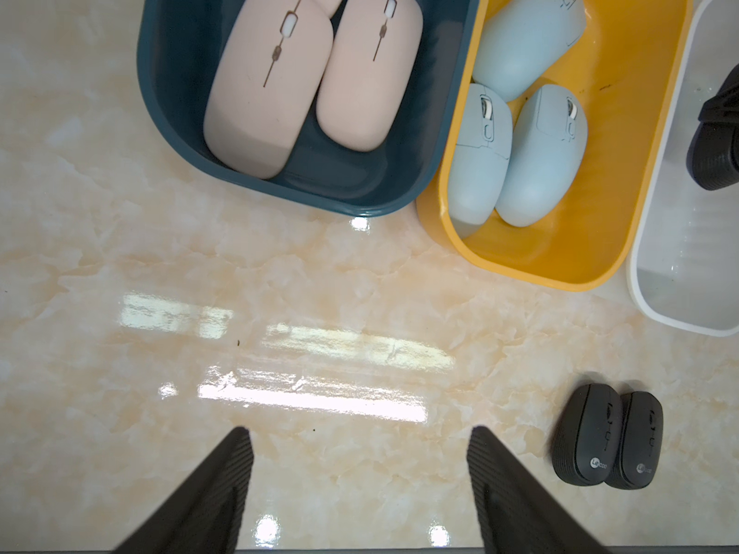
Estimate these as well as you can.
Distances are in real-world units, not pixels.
The Euclidean distance from the point at (335,318) to the point at (312,507) measures 152mm.
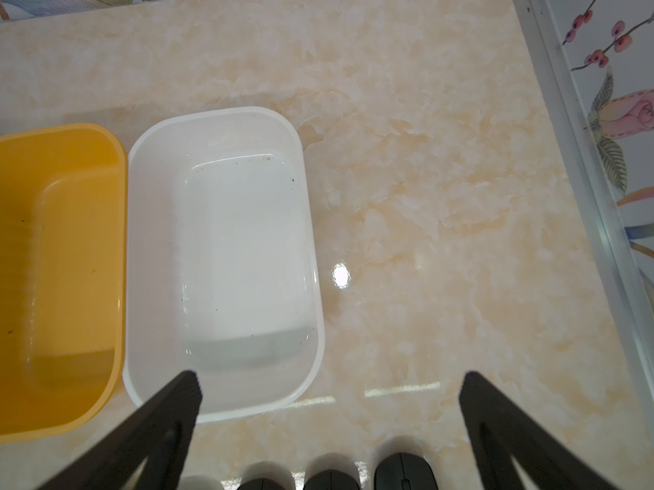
The Euclidean distance from the point at (570,119) to the point at (572,342) measures 261mm.
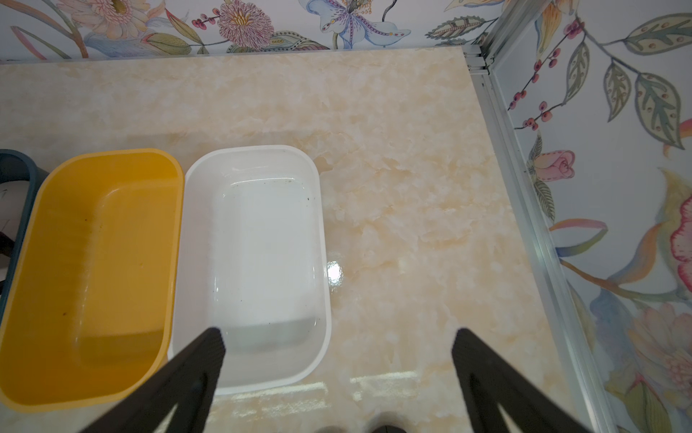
The Euclidean distance from the point at (68,57) to the point at (285,213) measures 489mm.
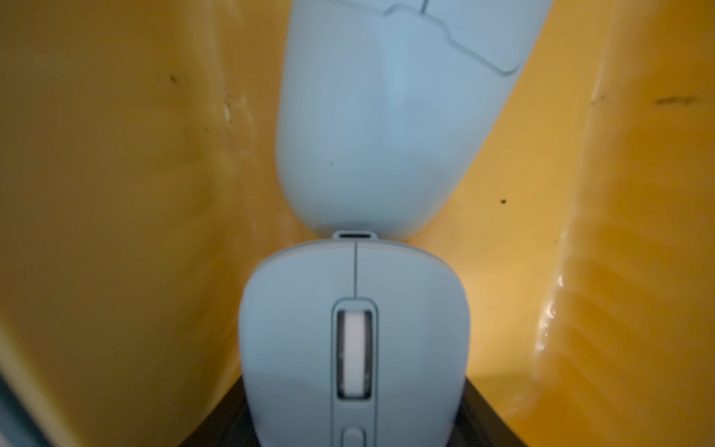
The Euclidean distance from the point at (489,367) to the point at (521,186) measures 90mm.
